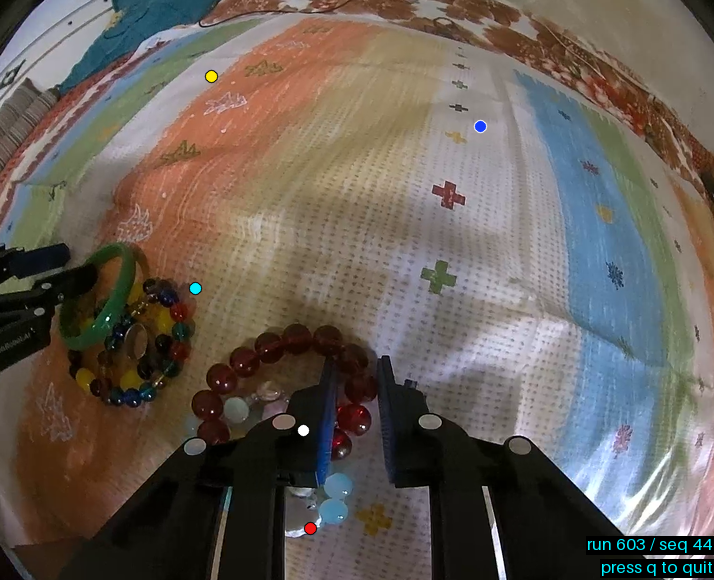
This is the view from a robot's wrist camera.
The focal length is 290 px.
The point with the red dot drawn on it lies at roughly 3 inches from the camera.
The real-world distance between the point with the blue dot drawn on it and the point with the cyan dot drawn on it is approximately 9 inches.
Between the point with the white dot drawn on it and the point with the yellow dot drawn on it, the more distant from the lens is the point with the yellow dot drawn on it.
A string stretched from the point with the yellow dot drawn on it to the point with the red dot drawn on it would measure 14 inches.
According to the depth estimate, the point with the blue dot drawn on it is 8 inches from the camera.
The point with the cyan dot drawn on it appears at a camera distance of 5 inches.
